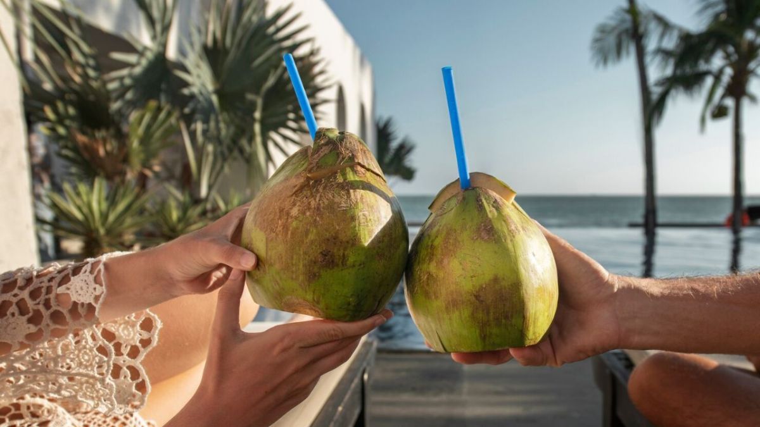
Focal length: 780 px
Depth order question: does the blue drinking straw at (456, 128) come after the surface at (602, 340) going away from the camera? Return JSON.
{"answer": false}

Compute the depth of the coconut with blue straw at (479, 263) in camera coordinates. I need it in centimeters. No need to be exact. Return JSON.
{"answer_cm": 73}

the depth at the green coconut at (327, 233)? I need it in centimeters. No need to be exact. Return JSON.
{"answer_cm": 72}

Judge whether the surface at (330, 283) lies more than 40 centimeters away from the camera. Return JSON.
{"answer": true}

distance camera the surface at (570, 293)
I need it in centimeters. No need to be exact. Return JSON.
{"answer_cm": 97}

